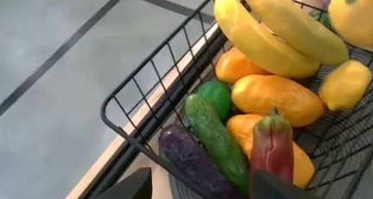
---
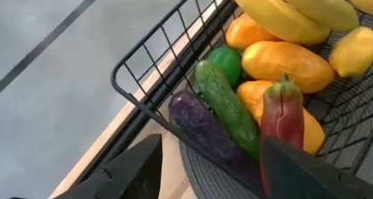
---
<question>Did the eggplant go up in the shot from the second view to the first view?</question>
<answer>No</answer>
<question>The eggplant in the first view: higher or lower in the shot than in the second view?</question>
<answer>Lower</answer>
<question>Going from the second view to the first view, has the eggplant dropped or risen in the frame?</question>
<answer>Dropped</answer>
